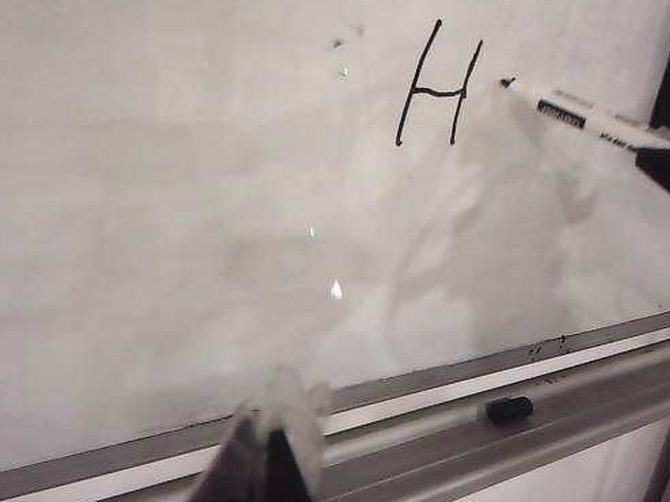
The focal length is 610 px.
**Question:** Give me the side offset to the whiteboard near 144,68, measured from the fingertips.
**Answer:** Around 2.7 in left.

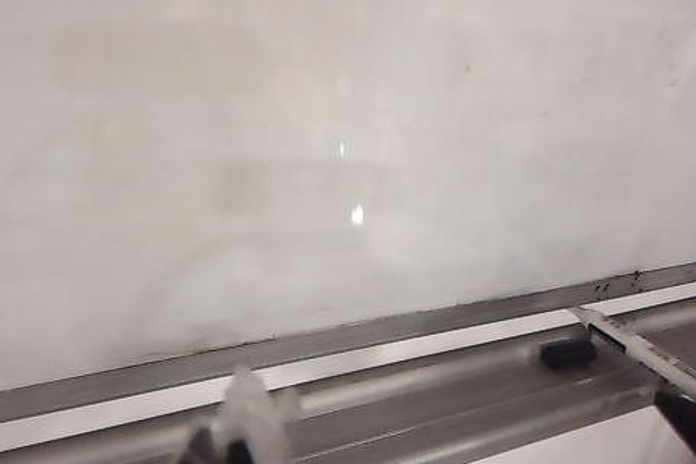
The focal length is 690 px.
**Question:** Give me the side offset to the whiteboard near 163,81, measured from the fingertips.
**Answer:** Around 1.6 in left.

